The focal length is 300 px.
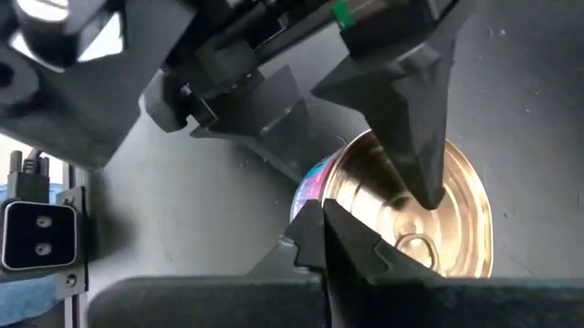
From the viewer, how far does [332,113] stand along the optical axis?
20.0 centimetres

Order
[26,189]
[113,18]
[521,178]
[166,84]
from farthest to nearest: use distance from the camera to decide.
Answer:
[26,189], [521,178], [166,84], [113,18]

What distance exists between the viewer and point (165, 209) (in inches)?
8.27

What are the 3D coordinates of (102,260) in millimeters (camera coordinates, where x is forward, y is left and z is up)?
(211, 134, -69)

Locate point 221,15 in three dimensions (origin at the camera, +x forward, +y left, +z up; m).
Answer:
(0.085, 0.020, 0.043)

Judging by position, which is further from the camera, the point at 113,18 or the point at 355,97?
the point at 355,97

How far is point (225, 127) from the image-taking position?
0.455 feet

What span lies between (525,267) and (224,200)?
176 millimetres

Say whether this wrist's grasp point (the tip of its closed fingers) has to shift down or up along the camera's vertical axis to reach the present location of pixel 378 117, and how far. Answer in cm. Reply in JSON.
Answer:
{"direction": "up", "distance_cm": 3.3}

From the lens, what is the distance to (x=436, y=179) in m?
0.112

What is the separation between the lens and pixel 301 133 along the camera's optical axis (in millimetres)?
162

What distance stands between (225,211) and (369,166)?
4.45 inches

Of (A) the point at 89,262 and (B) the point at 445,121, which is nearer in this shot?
(B) the point at 445,121

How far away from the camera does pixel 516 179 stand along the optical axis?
16.5cm

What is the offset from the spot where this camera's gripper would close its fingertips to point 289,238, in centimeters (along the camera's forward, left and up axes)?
(-3.5, 1.1, 0.0)

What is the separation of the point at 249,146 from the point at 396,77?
0.092 metres

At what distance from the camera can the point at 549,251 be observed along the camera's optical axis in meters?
0.153

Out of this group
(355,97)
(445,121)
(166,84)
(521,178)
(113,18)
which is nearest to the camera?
(113,18)

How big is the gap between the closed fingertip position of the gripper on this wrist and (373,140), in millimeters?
38

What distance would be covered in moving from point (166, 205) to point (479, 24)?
9.63 inches

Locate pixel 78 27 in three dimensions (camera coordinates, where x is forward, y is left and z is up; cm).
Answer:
(5.7, 4.1, 2.7)

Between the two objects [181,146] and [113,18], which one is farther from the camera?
[181,146]

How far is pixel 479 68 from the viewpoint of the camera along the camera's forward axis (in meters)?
0.185

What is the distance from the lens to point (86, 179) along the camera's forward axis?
233mm

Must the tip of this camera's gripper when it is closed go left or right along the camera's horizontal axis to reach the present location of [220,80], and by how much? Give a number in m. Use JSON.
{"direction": "left", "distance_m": 0.036}

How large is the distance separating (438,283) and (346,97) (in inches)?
2.38

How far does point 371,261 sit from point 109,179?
0.745 feet
